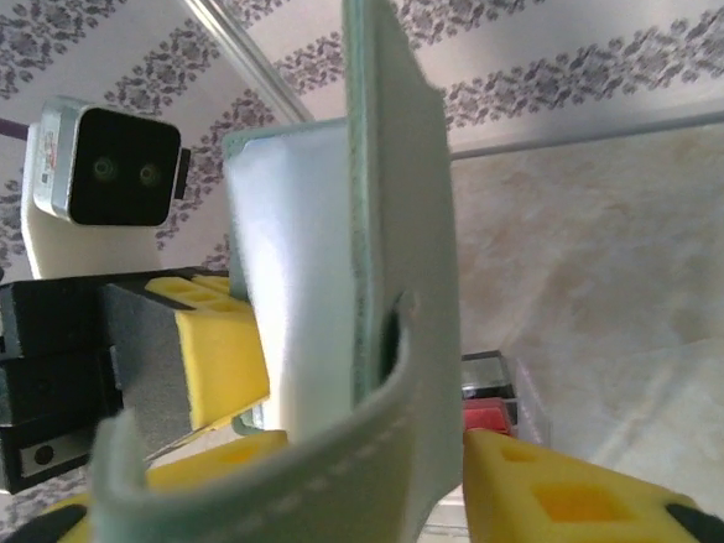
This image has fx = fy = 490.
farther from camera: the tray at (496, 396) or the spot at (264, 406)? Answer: the tray at (496, 396)
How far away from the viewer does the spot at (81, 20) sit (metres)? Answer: 0.674 metres
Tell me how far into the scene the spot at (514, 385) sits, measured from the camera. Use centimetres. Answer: 37.3 centimetres
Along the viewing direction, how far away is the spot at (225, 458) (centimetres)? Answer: 7.9 centimetres
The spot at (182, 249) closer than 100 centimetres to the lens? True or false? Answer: true
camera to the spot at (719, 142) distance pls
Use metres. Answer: 0.471 metres
